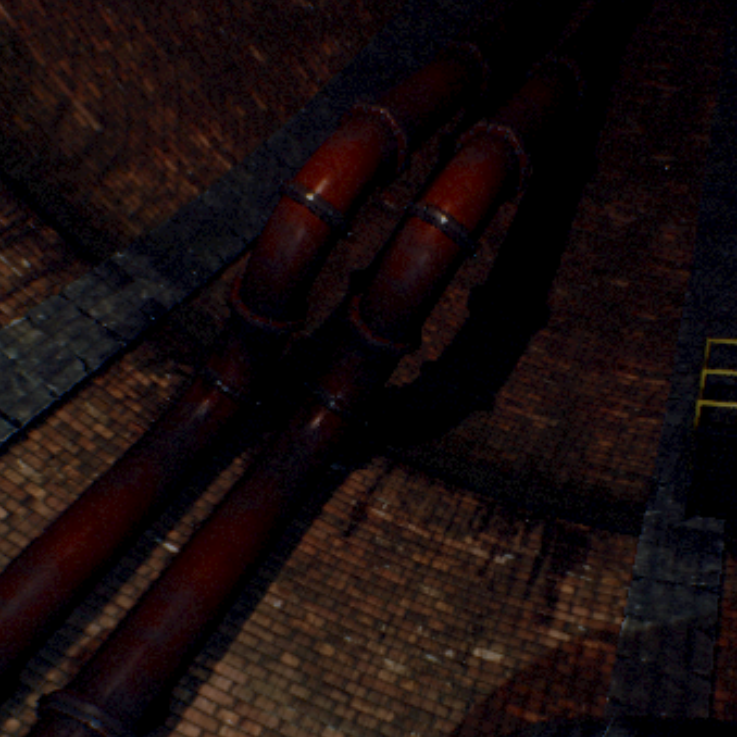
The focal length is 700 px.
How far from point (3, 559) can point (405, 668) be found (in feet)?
9.62

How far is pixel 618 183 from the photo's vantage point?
28.9 feet

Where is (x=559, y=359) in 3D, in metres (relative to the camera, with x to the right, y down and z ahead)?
(2.17, -0.07, 7.65)

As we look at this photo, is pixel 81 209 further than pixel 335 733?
Yes

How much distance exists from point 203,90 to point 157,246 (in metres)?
2.25

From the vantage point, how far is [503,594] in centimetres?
549

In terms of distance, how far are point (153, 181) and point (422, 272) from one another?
3824 mm

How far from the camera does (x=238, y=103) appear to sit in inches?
334

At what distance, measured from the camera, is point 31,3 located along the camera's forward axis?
750 centimetres

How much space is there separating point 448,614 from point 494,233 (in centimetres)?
500

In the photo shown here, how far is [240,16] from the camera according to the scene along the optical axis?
8.70 metres

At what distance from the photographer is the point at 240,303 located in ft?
17.6

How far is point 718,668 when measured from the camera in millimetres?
4634

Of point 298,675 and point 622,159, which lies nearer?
point 298,675

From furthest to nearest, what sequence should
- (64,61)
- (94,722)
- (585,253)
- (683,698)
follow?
1. (585,253)
2. (64,61)
3. (683,698)
4. (94,722)

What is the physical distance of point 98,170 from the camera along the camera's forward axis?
24.2 ft

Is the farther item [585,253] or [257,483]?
[585,253]

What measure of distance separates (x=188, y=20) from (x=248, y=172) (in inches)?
71.8

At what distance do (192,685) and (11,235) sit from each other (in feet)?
13.6

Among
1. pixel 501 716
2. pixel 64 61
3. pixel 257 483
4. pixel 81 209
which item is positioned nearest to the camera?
pixel 501 716

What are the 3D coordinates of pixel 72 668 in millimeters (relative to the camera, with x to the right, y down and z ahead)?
(-1947, 2023, 4685)

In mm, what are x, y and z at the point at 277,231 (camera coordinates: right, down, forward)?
(-591, -908, 5058)

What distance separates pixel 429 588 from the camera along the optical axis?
18.2ft
